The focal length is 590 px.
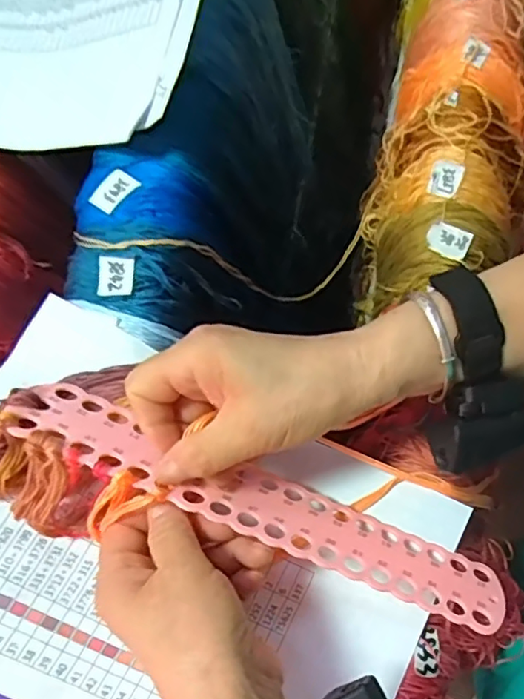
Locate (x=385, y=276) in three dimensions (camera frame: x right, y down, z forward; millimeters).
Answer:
(101, -54, 488)

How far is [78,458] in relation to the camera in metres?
0.325

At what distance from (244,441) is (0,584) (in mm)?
160

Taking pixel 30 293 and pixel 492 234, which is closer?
pixel 492 234

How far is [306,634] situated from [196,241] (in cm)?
26.5

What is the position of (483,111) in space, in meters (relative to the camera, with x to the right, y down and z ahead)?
(0.178, -0.181, 0.498)

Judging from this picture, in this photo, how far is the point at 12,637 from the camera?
31.8cm

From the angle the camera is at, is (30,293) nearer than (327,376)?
No

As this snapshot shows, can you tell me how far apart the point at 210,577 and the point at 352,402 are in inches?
4.41

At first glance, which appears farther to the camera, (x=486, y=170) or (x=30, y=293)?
(x=30, y=293)

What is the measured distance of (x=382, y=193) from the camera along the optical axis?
1.777ft

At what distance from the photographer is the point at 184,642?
24.4 cm

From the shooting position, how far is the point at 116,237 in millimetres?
420

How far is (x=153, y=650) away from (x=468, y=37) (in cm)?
51.6

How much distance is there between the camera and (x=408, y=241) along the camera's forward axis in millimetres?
458

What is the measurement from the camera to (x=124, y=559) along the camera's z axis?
0.982 ft

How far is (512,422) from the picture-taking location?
312mm

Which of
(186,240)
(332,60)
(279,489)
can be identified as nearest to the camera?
(279,489)

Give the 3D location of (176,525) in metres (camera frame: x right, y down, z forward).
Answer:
(-0.044, 0.092, 0.302)

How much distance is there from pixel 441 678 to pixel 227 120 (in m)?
0.403

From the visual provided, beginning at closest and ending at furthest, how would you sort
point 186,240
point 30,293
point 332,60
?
point 186,240 < point 30,293 < point 332,60

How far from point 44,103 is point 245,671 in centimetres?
41.7

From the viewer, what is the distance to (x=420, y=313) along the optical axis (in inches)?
12.27
